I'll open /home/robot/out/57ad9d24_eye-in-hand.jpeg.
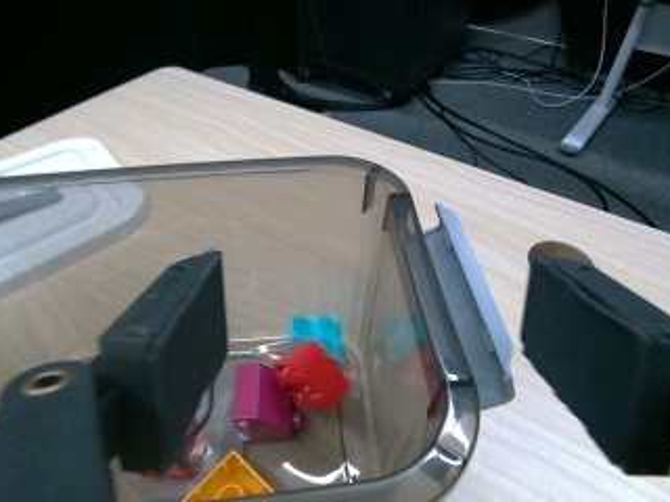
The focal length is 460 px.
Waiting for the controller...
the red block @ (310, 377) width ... 30 mm.
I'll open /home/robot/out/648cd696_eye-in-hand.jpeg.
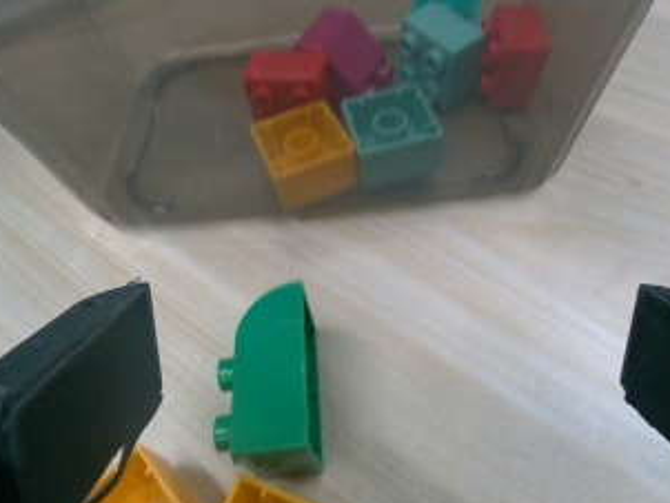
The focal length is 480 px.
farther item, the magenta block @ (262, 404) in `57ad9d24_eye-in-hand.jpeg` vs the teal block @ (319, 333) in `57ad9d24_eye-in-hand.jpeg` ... The teal block.
